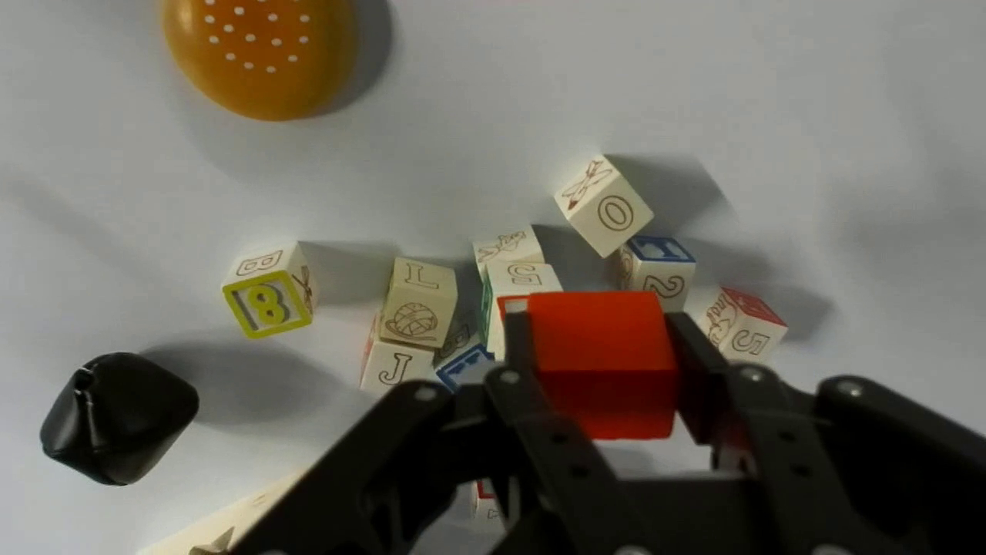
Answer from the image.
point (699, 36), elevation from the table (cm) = 0
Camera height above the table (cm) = 26
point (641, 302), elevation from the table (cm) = 12
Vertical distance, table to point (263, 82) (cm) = 2
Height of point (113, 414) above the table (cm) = 4
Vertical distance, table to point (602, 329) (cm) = 13
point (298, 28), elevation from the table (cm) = 2
